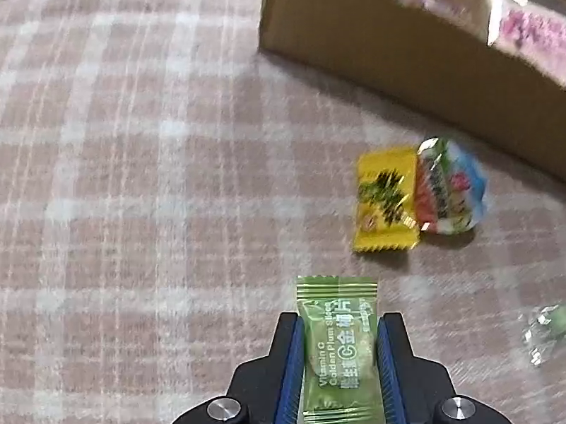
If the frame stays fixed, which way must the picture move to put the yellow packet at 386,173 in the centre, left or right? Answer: left
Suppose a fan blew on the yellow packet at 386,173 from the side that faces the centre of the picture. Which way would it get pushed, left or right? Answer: right
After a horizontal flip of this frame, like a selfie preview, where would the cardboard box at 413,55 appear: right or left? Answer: left
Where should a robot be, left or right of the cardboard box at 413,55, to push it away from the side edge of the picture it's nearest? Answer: right
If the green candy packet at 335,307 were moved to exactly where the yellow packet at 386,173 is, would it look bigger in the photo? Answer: no
